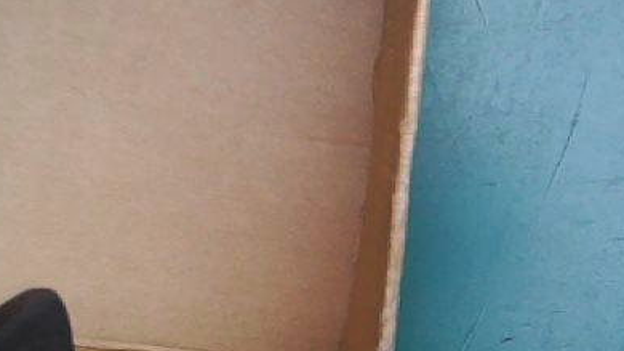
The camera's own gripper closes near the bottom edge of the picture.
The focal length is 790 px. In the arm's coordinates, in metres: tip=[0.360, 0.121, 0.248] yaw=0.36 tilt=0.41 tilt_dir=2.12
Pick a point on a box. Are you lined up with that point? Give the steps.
Box: pixel (140, 7)
Where the gripper would land: (397, 242)
Gap right in the image ~ -0.098 m
Gap up in the image ~ 0.085 m
Image right, in the arm's axes = (cos(yaw), sin(yaw)) = (cos(0.36), sin(0.36)) = (0.936, 0.352)
Image up, in the arm's axes = (-sin(yaw), cos(yaw)) = (-0.352, 0.936)
Move = gap right * image right + gap up * image up = -0.098 * (0.936, 0.352) + 0.085 * (-0.352, 0.936) = (-0.122, 0.045) m
Target = tip + move = (0.360, 0.121) + (-0.122, 0.045) = (0.238, 0.166) m
Length of the move = sqrt((-0.122)**2 + 0.045**2) = 0.130 m
Lined up (within 0.02 m)? 0.130 >= 0.02, so no
